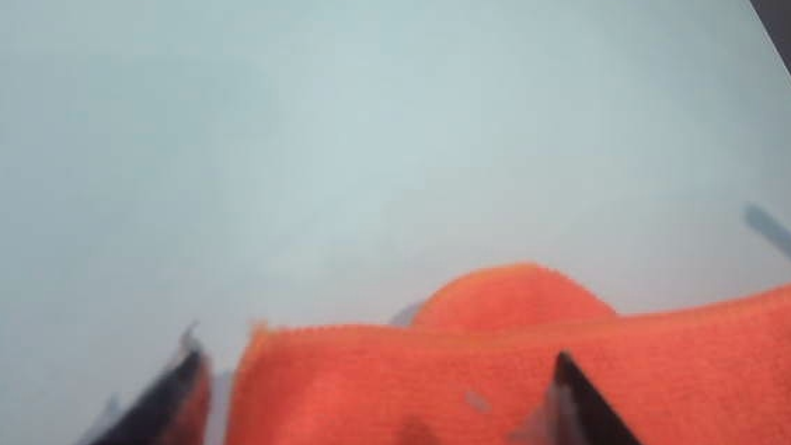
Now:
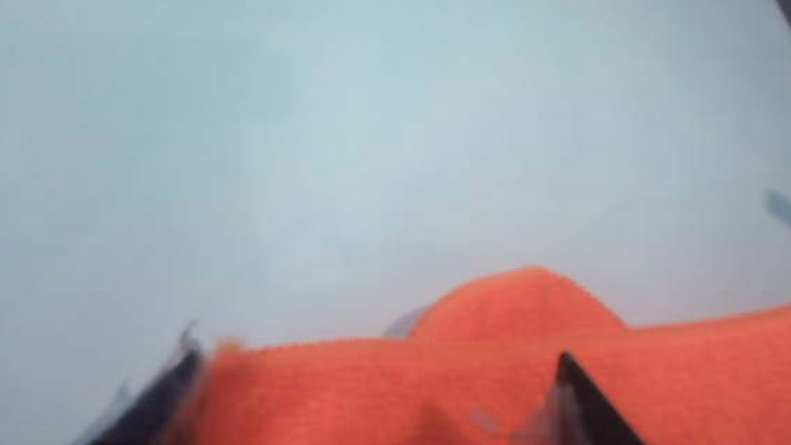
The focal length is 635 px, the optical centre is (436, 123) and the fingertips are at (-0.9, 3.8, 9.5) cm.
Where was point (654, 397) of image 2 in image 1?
[638, 379]
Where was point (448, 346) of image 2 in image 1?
[446, 334]
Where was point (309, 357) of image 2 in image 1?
[322, 341]
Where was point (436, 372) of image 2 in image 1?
[436, 358]
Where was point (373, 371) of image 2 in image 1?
[380, 357]
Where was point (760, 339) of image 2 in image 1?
[738, 323]
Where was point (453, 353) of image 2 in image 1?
[451, 340]
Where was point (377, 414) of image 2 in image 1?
[382, 398]
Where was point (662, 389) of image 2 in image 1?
[647, 371]
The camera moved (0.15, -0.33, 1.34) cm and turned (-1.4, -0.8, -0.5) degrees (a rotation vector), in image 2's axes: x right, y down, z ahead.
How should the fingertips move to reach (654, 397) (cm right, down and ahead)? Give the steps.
Same point in image 1: (638, 379)
Lens distortion: small
With the camera's turn undone = (638, 379) rotated by (1.4, 0.8, 0.5) degrees = (644, 364)
Disparity in y = 364 − 397 = -33 px
Pixels from centre = 364 − 123 = 241 px
Depth = (focal length × move down − pixels from centre × move ahead) / disparity = (635 × (-0.33) − 241 × 1.34) / (-33) = (-209.55 − 322.94) / (-33) = -532.49 / (-33) = 16.1 cm
Right of the camera = (x − centre x) × depth / focal length = (654 − 436) × 16.1 / 635 = 5.5 cm
Down from the camera = (y − centre y) × depth / focal length = (397 − 123) × 16.1 / 635 = 6.9 cm
Offset = (right, down, depth) − fingertips = (5.5, 6.9, 16.1) − (-0.9, 3.8, 9.5) = (6.4, 3.1, 6.6) cm
Would the fingertips close on that exact spot? no
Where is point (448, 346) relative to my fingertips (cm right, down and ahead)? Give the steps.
Same point in image 1: (446, 334)
Lens distortion: small
With the camera's turn undone = (446, 334) rotated by (1.4, 0.8, 0.5) degrees = (453, 317)
Disparity in y = 317 − 346 = -29 px
Pixels from centre = 317 − 123 = 194 px
Depth = (focal length × move down − pixels from centre × move ahead) / disparity = (635 × (-0.33) − 194 × 1.34) / (-29) = (-209.55 − 259.96) / (-29) = -469.51 / (-29) = 16.2 cm
Right of the camera = (x − centre x) × depth / focal length = (448 − 436) × 16.2 / 635 = 0.3 cm
Down from the camera = (y − centre y) × depth / focal length = (346 − 123) × 16.2 / 635 = 5.7 cm
Offset = (right, down, depth) − fingertips = (0.3, 5.7, 16.2) − (-0.9, 3.8, 9.5) = (1.2, 1.9, 6.7) cm
Would the fingertips close on that exact spot? no
